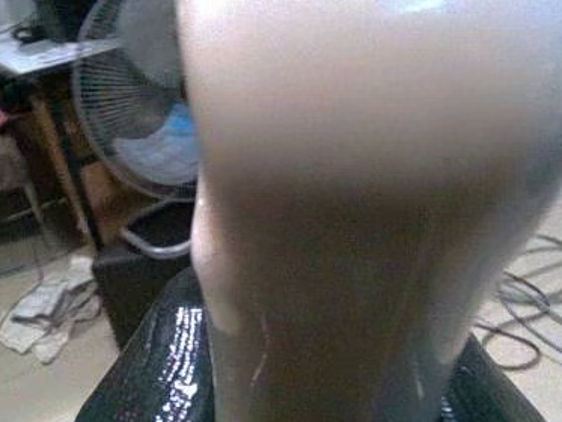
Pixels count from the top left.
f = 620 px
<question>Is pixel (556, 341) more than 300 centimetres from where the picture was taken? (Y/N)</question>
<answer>N</answer>
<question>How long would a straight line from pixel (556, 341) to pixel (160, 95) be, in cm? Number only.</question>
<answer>85.9</answer>
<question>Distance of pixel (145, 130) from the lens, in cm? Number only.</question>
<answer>108.1</answer>
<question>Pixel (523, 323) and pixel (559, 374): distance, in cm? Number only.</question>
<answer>14.9</answer>
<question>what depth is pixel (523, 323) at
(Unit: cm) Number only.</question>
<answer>123.6</answer>
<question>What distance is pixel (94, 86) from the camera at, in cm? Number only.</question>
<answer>102.4</answer>
